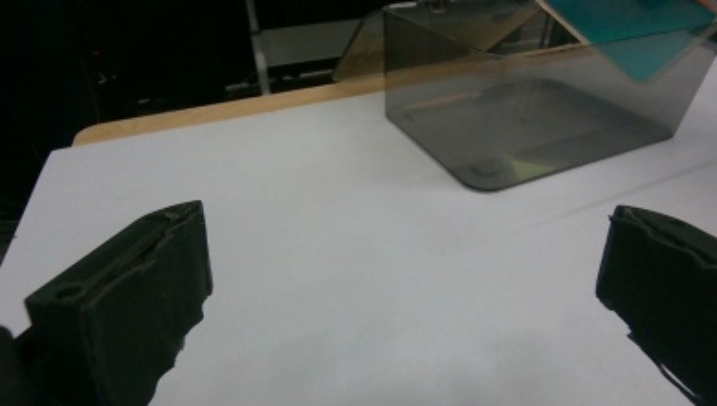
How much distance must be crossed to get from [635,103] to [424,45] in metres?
0.168

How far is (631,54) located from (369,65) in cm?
26.4

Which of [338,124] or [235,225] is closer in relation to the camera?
[235,225]

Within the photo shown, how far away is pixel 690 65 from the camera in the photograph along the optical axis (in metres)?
0.299

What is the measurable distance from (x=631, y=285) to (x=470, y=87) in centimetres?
19.9

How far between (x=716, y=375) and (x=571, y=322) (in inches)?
5.73

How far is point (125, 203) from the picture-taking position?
29.7 cm

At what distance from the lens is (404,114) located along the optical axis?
35.6 cm

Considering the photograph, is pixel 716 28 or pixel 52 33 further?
pixel 52 33

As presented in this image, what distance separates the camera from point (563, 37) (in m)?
0.430

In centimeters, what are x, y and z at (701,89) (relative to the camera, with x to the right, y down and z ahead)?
(38.3, -12.7, 43.3)

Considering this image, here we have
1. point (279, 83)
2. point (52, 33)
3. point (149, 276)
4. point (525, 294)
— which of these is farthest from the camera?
point (279, 83)

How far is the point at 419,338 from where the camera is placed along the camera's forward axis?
0.196m

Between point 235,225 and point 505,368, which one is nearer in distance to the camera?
point 505,368

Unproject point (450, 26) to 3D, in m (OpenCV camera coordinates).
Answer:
(0.090, -0.172, 0.387)

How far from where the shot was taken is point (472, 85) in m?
0.257

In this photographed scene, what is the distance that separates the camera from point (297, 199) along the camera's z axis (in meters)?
0.292

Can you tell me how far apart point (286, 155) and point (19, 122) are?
4.031 feet

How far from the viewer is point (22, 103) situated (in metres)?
1.139

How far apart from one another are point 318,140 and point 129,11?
1.561 metres

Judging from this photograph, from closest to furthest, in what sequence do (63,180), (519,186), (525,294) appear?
(525,294) < (519,186) < (63,180)

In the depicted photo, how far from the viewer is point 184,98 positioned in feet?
5.497

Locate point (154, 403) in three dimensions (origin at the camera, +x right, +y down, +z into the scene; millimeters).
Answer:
(-90, 88, 176)
